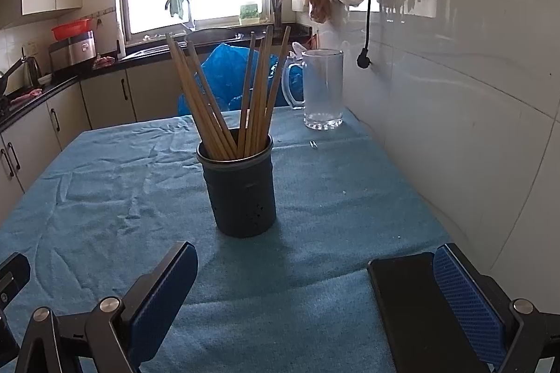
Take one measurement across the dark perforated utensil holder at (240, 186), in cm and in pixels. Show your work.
Real size ≈ 7.1 cm
Opposite edges: (207, 191), (273, 185)
Size in the image = √((273 − 207)² + (191 − 185)²) = 66 px
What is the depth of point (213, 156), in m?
0.30
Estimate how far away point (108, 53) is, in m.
1.63
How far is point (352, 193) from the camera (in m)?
0.38
